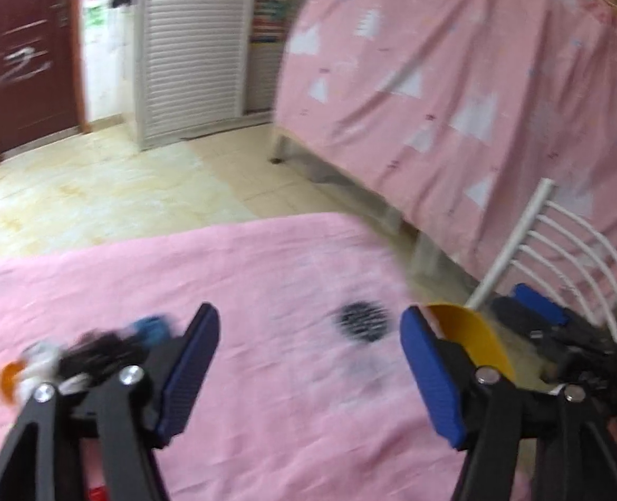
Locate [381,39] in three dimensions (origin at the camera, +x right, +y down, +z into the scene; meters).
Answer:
(0.332, -0.946, 1.219)

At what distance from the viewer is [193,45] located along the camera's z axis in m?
1.638

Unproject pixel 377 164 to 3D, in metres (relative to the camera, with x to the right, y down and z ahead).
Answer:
(0.318, -0.390, 1.430)

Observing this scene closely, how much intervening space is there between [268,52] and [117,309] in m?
2.346

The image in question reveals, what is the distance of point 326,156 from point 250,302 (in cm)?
142.8

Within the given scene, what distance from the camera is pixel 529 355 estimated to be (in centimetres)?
114.9

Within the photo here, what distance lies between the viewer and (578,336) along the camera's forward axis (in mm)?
150

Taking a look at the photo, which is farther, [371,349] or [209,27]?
[209,27]

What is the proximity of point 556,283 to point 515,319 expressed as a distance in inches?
44.70

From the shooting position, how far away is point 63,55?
1.483 m

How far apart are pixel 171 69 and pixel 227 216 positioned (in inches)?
41.37

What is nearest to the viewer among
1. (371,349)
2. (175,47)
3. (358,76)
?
(371,349)

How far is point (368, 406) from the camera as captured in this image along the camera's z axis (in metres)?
0.246

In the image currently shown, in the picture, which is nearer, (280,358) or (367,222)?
(280,358)

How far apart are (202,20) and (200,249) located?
1925 mm

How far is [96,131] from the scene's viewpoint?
79.34 inches

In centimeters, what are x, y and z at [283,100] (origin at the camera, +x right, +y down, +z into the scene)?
(-13.9, -84.4, 169.7)

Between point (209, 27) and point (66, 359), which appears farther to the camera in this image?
point (209, 27)

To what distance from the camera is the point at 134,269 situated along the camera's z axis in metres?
0.306

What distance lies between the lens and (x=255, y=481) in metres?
0.188

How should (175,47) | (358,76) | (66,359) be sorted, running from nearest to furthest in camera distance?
(66,359)
(358,76)
(175,47)

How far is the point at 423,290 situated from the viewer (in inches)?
54.97

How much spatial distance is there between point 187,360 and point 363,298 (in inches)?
10.54
